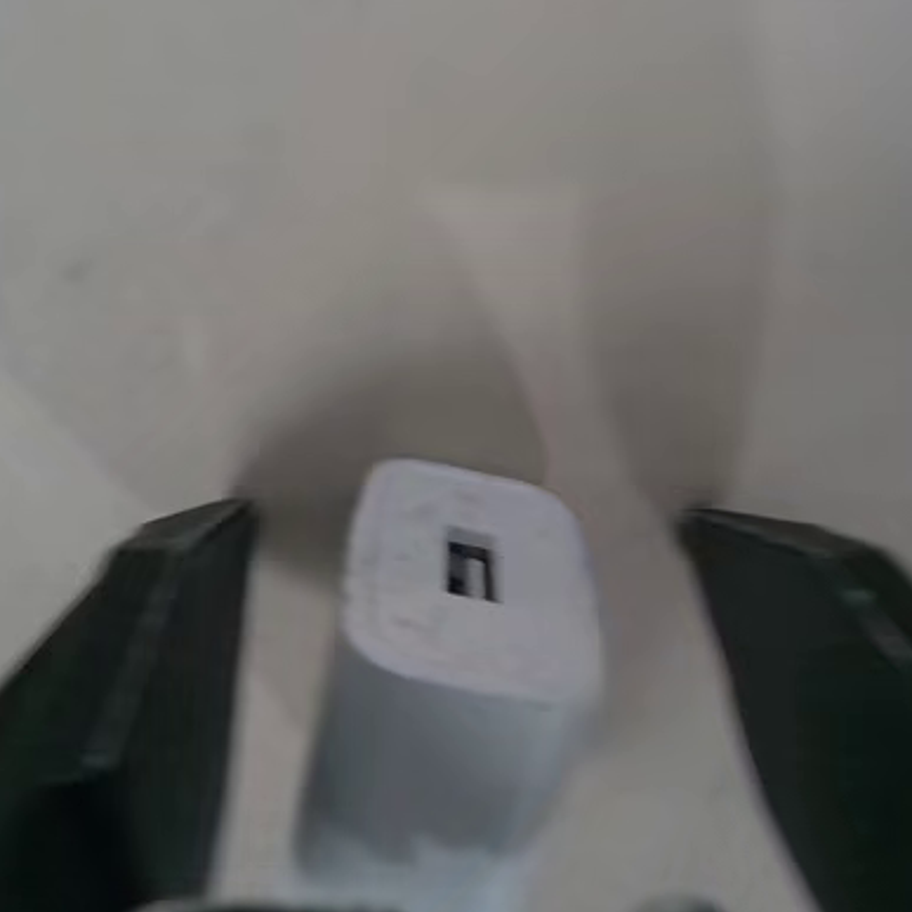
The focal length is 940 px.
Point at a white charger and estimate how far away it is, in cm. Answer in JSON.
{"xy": [465, 689], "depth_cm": 7.7}
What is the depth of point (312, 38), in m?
0.085
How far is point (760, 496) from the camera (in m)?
0.104
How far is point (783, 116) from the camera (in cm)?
8.5
